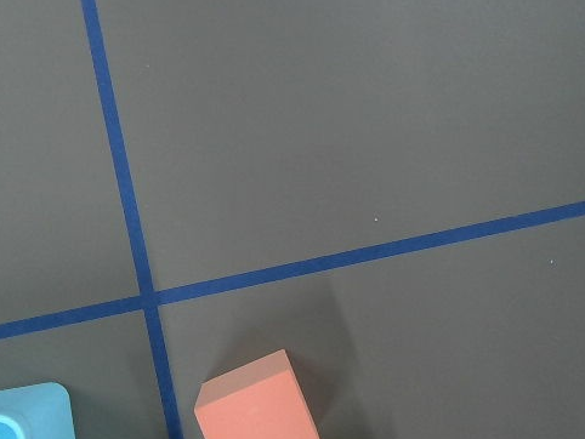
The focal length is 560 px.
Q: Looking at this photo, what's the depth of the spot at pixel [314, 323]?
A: That's 40.1 cm.
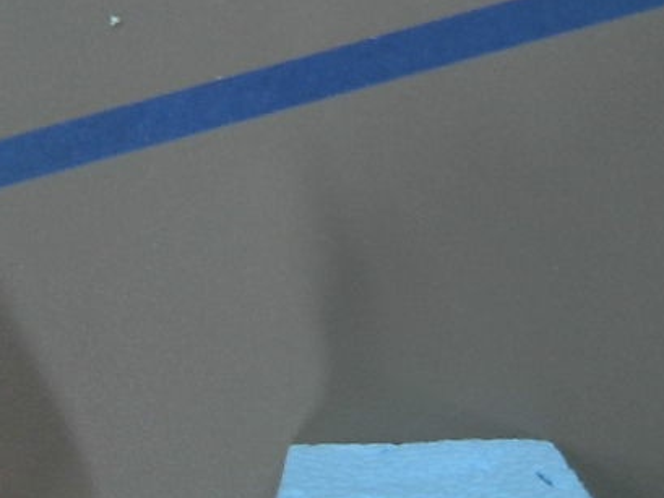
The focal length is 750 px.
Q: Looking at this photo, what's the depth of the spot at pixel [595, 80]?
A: That's 16.0 cm.
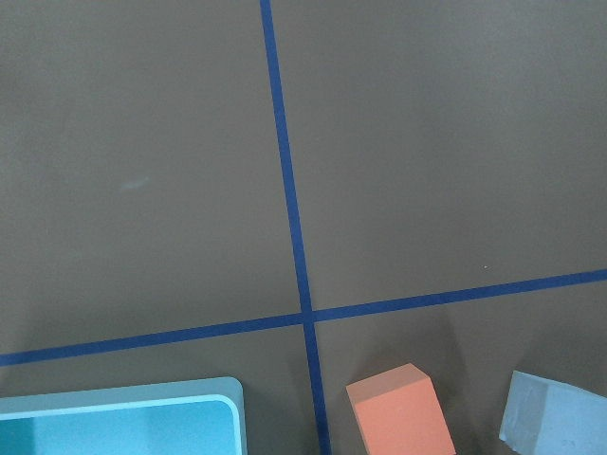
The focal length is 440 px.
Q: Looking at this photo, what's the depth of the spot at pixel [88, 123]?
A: That's 40.8 cm.
